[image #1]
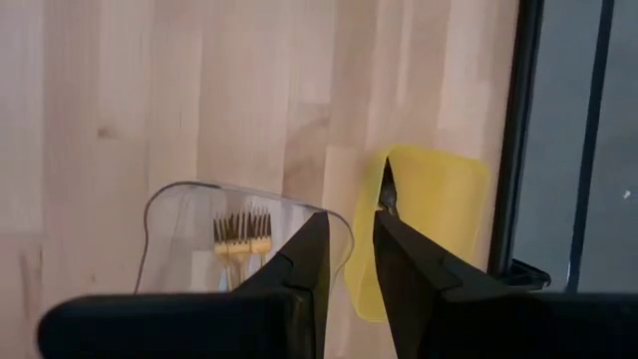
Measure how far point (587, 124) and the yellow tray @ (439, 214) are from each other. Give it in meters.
1.69 m
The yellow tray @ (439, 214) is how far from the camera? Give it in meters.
0.41 m
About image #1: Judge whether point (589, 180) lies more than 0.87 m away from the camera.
yep
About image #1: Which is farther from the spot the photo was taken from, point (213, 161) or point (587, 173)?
point (587, 173)
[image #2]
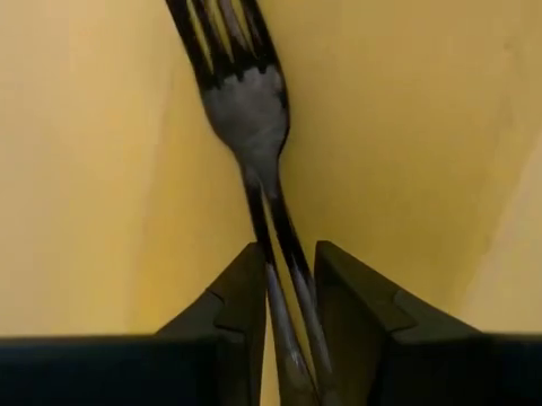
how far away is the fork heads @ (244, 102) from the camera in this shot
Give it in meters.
0.11 m
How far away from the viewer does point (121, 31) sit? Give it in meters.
0.12 m
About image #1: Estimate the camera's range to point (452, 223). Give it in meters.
0.41 m
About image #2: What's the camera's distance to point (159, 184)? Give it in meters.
0.13 m
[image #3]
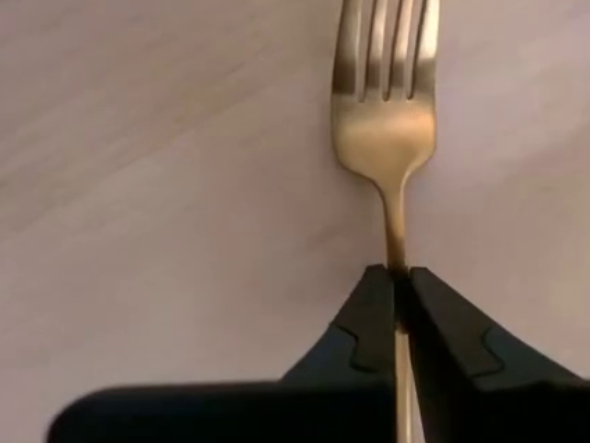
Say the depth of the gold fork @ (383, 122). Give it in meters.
0.10 m
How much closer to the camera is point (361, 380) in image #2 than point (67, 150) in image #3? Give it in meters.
0.03 m
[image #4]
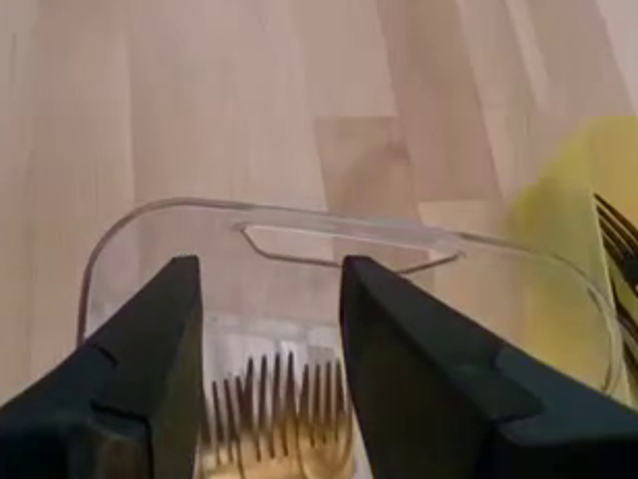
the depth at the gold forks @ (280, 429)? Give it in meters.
0.28 m
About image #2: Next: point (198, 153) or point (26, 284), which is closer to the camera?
point (198, 153)
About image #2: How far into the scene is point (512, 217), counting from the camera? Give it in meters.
0.11 m
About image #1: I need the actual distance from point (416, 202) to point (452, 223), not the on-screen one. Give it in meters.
0.06 m
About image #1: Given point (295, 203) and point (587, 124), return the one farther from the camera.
point (587, 124)
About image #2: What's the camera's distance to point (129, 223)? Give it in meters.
0.13 m
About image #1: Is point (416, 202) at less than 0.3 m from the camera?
nope
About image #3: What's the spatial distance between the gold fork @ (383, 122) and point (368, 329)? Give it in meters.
0.05 m
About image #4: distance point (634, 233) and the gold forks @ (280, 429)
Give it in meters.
0.21 m
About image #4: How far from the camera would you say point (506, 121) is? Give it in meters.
0.38 m
